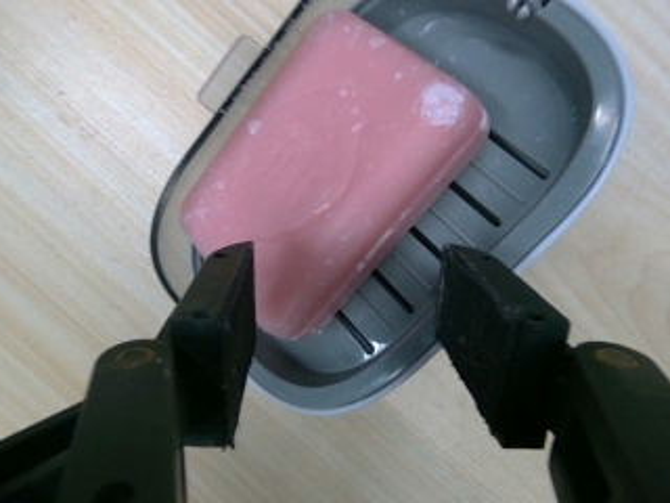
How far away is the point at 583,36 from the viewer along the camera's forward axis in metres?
0.11

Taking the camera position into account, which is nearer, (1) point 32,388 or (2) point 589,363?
(2) point 589,363

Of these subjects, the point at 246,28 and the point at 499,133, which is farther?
the point at 246,28

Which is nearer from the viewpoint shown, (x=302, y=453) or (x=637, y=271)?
(x=637, y=271)

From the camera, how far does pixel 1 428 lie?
8.19 inches

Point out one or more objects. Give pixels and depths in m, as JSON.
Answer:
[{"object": "pink soap", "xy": [333, 170], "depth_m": 0.128}, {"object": "grey soap dish", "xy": [587, 116], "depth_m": 0.117}]

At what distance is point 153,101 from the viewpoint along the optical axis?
16.9 cm

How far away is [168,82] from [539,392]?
0.518 feet

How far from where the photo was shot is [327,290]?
132mm

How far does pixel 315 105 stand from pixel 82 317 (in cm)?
14.0

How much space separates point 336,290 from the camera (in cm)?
13.2

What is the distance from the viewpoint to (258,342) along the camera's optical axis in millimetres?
143

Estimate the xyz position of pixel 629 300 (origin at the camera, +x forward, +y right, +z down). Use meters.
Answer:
(0.173, 0.108, 0.018)

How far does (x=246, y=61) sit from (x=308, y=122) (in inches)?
2.10

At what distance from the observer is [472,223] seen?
135 millimetres

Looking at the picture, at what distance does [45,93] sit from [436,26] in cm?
14.8

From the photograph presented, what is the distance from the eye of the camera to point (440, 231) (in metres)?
0.14

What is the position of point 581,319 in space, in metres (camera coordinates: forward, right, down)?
(0.176, 0.092, 0.026)
